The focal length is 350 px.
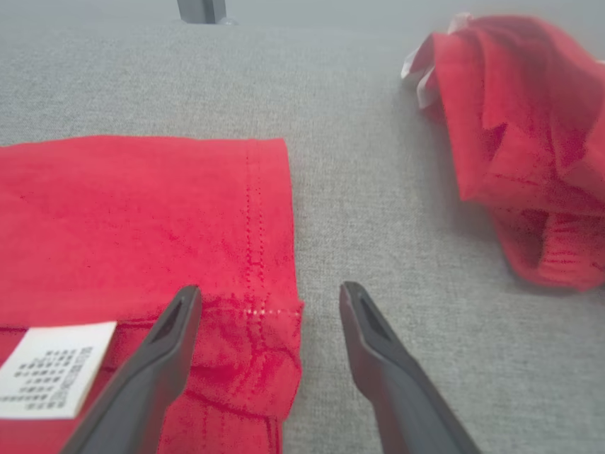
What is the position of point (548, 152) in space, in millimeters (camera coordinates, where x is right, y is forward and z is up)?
(75, 116, 23)

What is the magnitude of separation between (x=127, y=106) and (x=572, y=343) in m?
0.23

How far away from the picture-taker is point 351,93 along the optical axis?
20.8cm

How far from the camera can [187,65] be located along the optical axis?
0.740 ft

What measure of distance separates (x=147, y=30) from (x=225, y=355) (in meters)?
0.25

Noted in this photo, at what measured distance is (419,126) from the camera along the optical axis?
19.0cm

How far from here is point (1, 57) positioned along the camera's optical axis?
231 millimetres

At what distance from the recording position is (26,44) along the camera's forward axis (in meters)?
0.24

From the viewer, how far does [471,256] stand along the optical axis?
0.468ft

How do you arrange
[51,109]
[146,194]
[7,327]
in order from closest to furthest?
[7,327] < [146,194] < [51,109]

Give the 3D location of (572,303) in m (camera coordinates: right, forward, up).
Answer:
(0.098, 0.133, -0.028)

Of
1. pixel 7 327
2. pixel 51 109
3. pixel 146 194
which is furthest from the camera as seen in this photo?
pixel 51 109

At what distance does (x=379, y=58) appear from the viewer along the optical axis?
0.23 meters

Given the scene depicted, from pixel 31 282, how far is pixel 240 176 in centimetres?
8.6

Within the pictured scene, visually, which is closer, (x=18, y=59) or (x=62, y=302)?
(x=62, y=302)

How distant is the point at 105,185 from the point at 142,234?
0.092 feet

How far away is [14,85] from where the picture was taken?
0.21m

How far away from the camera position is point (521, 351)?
4.70 inches

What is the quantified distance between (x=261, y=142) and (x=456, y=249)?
0.306 ft

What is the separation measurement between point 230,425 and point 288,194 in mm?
87

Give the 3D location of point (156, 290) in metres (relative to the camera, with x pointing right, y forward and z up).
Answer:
(-0.049, 0.113, -0.021)

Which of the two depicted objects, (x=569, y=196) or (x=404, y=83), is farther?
(x=404, y=83)
